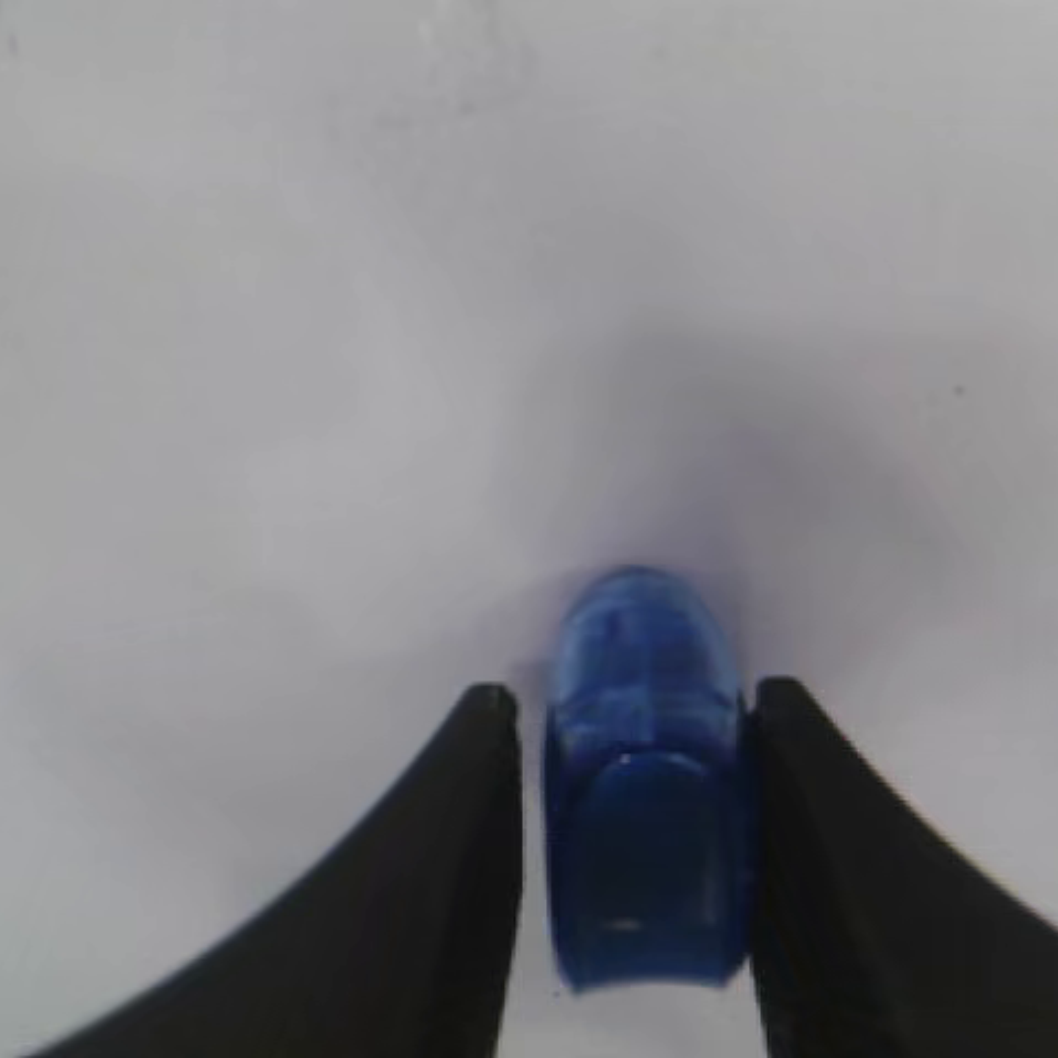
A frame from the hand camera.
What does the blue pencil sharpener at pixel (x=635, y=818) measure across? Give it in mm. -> 19 mm
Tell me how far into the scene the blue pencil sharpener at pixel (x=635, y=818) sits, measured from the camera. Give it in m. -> 0.098 m
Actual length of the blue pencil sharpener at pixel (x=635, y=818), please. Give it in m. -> 0.043 m
